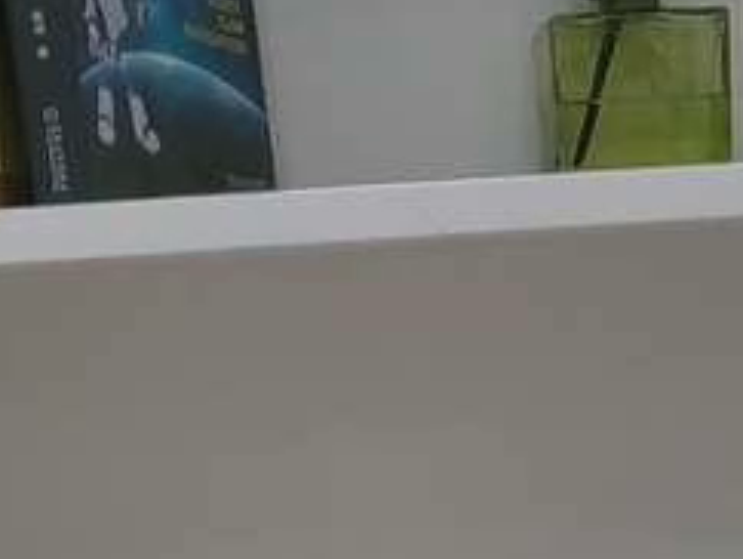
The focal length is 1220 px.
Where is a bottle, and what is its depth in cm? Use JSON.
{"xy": [637, 69], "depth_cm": 60.0}
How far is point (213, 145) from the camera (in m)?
0.550
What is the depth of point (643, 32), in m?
0.597
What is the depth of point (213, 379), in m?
0.648
